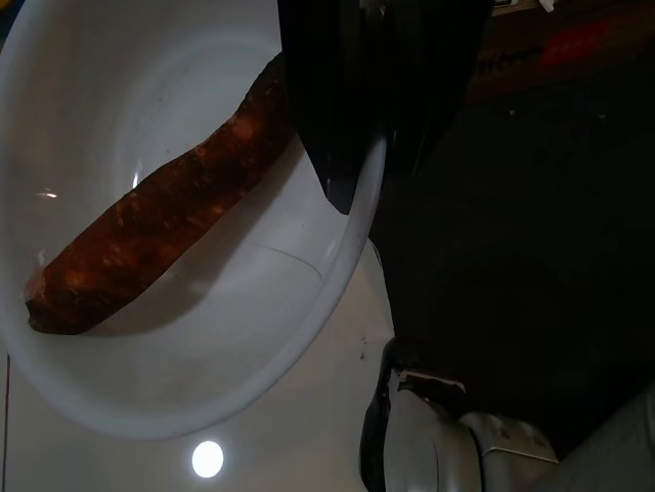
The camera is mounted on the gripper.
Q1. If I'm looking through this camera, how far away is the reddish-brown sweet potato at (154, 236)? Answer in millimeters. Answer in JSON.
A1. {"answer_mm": 147}

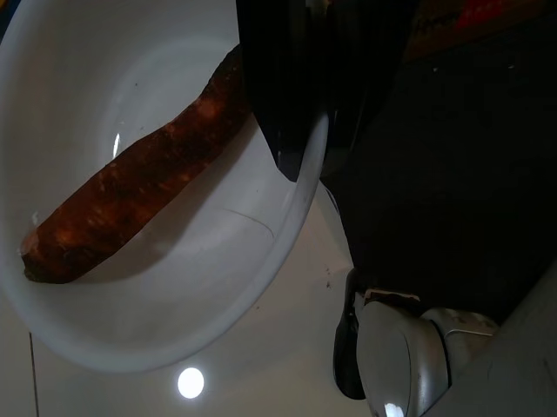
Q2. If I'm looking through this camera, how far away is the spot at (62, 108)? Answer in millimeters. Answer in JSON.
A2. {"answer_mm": 152}

